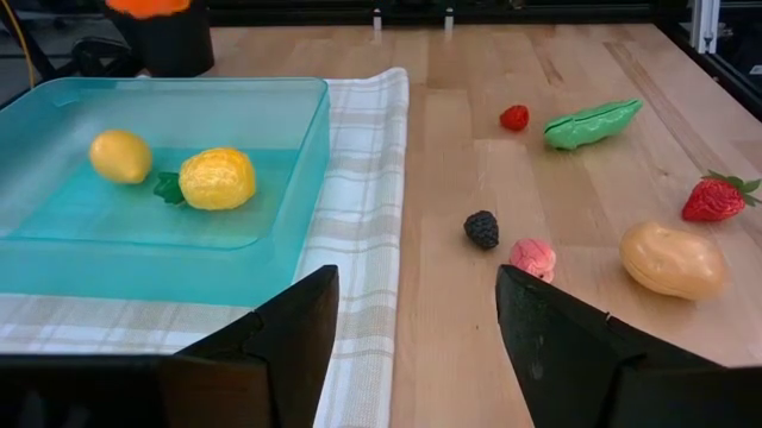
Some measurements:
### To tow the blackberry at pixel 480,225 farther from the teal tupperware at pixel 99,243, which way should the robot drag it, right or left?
Right

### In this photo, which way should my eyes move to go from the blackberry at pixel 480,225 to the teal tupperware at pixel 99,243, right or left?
Left

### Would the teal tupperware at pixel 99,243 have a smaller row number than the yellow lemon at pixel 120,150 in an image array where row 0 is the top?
No

